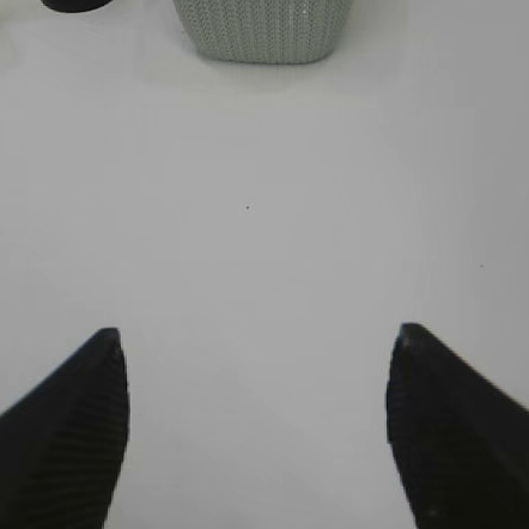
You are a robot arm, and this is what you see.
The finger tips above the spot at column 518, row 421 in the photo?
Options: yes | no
yes
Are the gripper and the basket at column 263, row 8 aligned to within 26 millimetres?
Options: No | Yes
No
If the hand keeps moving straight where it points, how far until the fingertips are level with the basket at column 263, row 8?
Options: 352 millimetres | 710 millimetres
352 millimetres
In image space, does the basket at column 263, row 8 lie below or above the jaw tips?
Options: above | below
above
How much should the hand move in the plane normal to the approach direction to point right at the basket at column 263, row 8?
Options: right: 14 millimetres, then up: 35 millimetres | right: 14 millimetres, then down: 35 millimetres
right: 14 millimetres, then up: 35 millimetres
